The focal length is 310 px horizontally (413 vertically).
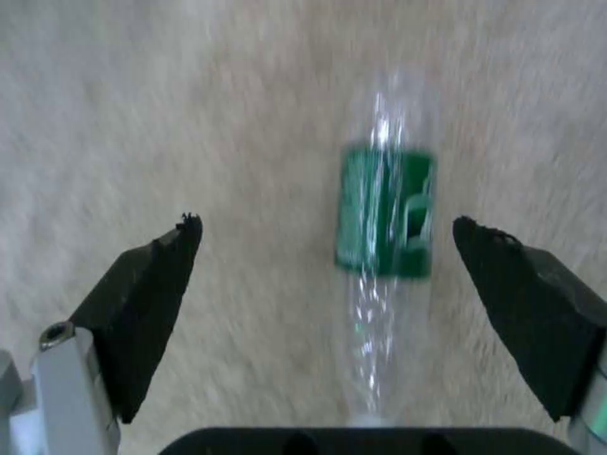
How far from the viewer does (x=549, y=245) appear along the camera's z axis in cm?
19.4

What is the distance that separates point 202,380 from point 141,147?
147 millimetres

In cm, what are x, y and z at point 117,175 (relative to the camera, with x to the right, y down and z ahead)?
(-15.2, -3.3, 25.0)

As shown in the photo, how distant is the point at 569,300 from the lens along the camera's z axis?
0.074 meters

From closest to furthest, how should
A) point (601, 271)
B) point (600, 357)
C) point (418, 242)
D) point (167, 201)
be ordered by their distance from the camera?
point (600, 357), point (418, 242), point (601, 271), point (167, 201)

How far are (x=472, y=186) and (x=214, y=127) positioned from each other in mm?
189

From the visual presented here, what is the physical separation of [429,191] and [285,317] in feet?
0.384

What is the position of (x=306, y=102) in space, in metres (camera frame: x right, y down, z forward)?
(0.002, -0.071, 0.227)

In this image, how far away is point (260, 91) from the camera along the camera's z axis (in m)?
0.233

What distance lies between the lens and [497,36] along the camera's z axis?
8.17 inches

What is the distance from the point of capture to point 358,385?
8.16 inches

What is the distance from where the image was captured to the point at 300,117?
22.7 cm

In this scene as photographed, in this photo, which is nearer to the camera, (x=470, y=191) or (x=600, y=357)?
(x=600, y=357)

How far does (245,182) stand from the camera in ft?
0.756

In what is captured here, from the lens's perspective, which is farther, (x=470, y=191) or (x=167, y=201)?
(x=167, y=201)

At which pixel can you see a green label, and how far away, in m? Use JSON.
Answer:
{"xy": [386, 215], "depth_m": 0.152}

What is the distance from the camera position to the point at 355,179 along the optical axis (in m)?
0.159

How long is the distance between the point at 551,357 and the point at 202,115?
234 millimetres
